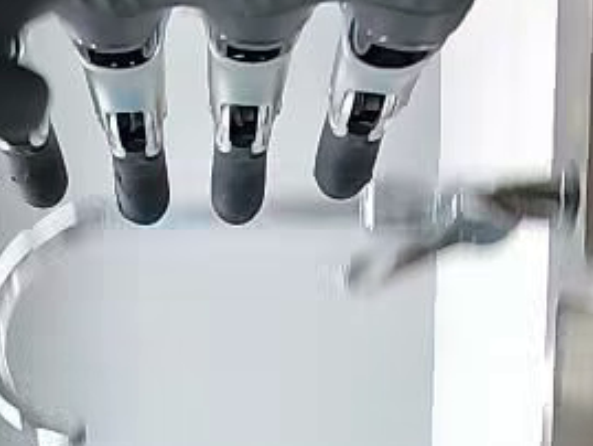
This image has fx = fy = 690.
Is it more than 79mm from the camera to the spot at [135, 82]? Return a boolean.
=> True
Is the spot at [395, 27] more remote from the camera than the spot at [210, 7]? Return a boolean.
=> True
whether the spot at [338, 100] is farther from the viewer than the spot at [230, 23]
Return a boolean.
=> True
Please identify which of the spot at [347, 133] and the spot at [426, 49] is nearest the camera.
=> The spot at [426, 49]
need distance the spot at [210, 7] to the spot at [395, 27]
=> 33mm
